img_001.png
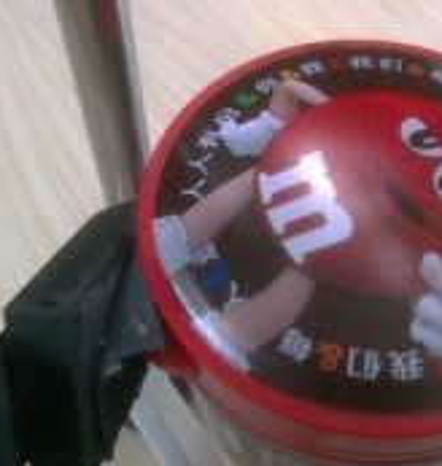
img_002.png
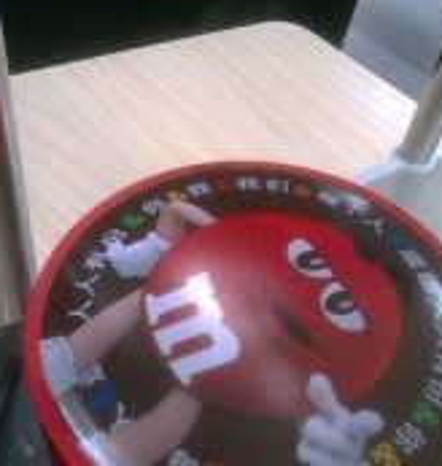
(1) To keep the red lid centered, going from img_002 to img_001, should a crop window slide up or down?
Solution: up
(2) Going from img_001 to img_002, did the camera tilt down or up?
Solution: up
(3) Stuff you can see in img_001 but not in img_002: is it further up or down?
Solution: down
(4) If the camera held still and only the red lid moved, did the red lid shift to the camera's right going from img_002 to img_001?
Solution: yes
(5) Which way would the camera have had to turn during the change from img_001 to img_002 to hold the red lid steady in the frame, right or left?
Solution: left
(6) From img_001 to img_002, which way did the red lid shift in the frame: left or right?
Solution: left
